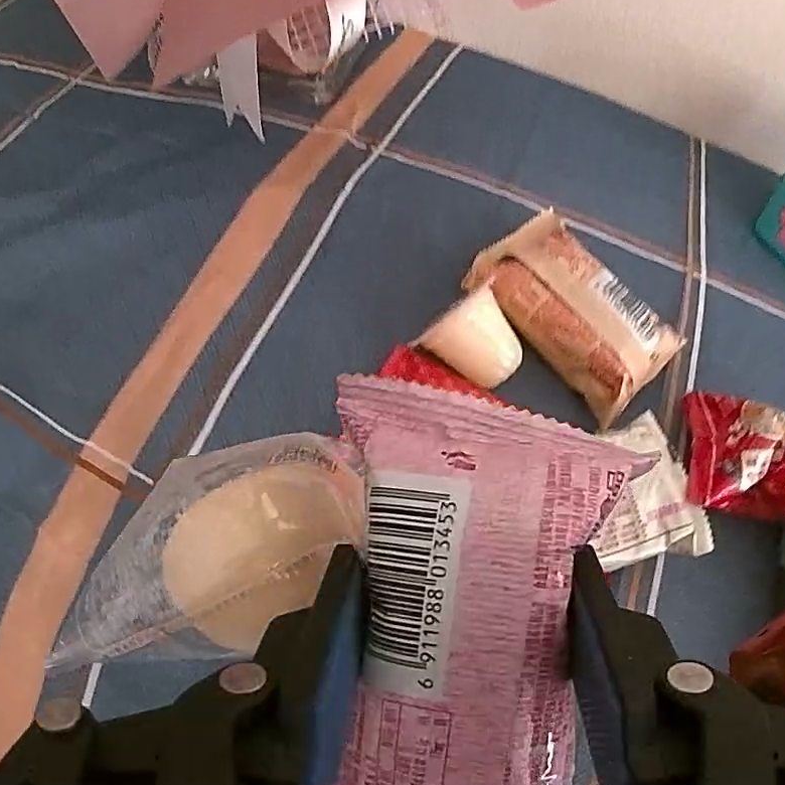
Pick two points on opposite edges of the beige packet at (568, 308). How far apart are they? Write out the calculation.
Real size ≈ 9.5 cm
Edge pixels: (500, 240), (644, 385)
Size in pixels = √((644 − 500)² + (385 − 240)²) = 204 px
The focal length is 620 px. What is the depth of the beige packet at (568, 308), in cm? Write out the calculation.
Distance = focal length × real size ÷ size in pixels = 620 × 9.5 ÷ 204 = 28.9 cm
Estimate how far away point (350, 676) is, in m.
0.094
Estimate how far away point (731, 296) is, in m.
0.338
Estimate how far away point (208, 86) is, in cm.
34.1
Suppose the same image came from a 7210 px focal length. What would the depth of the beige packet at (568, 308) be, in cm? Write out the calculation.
Distance = focal length × real size ÷ size in pixels = 7210 × 9.5 ÷ 204 = 335.8 cm
